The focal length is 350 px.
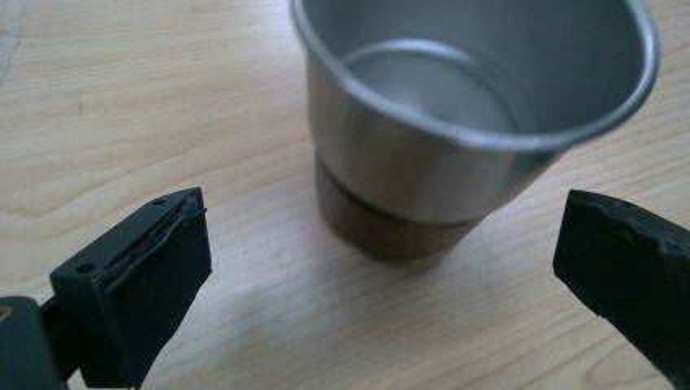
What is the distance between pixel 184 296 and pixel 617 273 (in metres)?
0.090

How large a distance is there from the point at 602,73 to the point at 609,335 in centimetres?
9.6

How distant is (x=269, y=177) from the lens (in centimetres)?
14.9

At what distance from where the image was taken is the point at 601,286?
0.241 feet

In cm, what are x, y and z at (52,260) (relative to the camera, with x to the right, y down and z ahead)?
(-10.7, 2.4, 12.8)

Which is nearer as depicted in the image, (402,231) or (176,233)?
(176,233)

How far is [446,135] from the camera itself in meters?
0.060

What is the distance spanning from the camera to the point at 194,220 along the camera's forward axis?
0.259ft

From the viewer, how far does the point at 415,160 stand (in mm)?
70

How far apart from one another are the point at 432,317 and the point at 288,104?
11.2 centimetres

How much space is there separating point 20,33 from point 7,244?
4.64 inches

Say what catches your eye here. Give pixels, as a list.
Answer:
- cup [454,122]

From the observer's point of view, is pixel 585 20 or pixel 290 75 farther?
pixel 290 75

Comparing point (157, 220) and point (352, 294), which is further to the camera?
point (352, 294)

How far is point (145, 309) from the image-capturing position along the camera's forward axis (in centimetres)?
6.4

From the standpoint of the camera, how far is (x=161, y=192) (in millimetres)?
143

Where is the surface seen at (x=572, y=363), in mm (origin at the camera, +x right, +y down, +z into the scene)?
(80, 59, 124)

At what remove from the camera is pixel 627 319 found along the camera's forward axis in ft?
0.225
